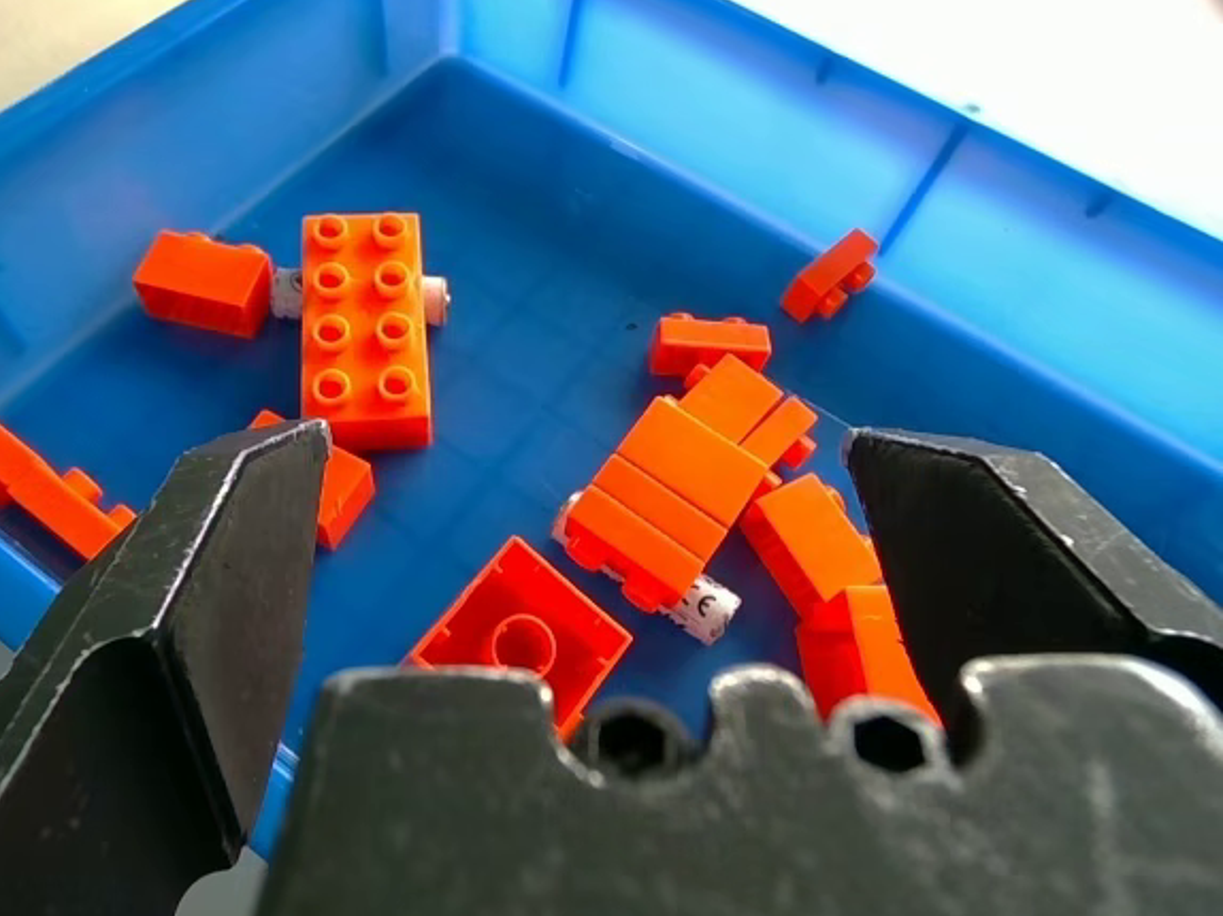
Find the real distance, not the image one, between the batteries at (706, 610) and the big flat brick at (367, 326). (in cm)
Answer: approximately 10.2 cm
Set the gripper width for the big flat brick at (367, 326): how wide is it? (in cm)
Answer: approximately 2.9 cm
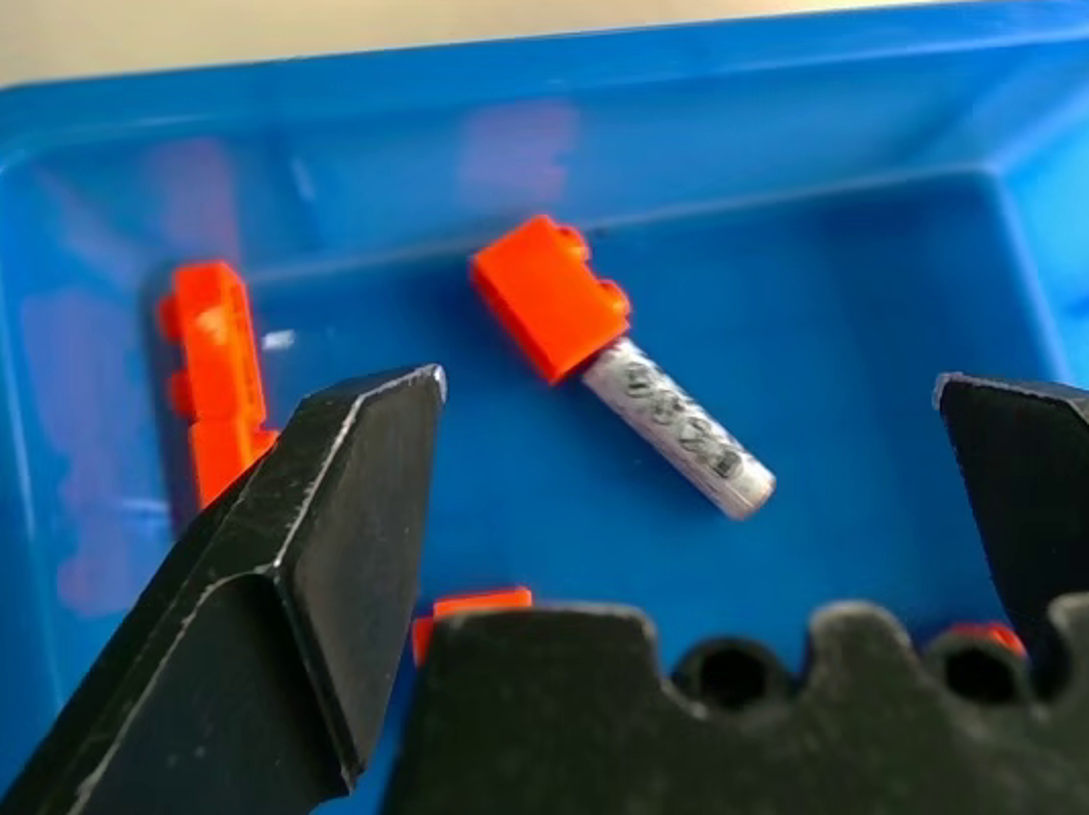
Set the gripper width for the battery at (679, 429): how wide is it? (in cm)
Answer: approximately 1.3 cm
